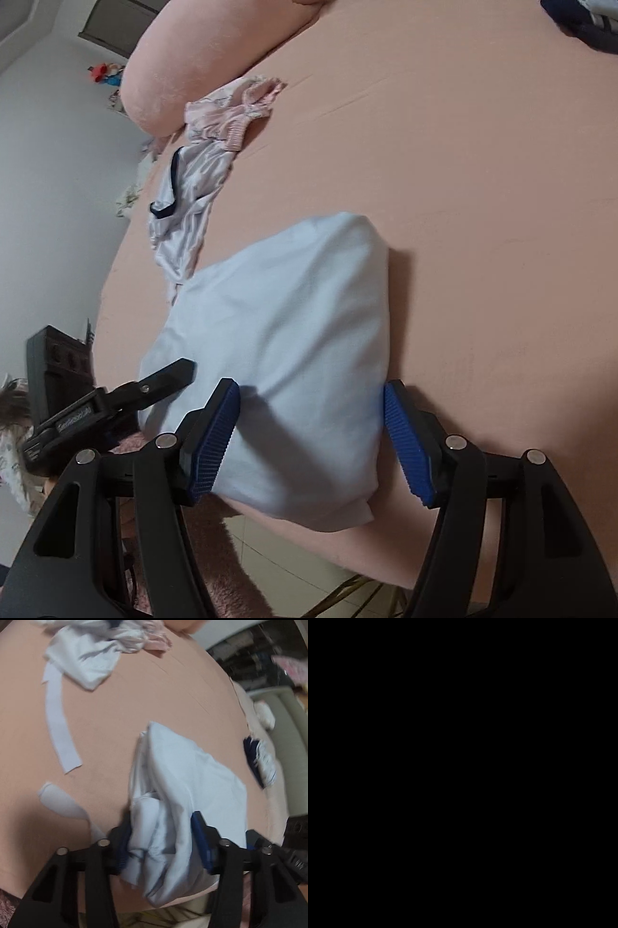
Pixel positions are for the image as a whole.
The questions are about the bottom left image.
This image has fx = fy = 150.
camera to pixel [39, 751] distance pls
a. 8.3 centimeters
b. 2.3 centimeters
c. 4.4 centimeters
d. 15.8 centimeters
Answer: a. 8.3 centimeters
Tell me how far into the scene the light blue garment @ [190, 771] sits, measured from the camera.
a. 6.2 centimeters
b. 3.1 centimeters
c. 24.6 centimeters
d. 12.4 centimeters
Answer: d. 12.4 centimeters
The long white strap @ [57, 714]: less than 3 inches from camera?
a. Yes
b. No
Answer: b. No
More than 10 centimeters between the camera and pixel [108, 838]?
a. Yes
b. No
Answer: b. No
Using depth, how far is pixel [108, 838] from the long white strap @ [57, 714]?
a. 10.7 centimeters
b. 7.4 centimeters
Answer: a. 10.7 centimeters
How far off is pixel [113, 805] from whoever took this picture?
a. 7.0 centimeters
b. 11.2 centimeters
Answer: b. 11.2 centimeters
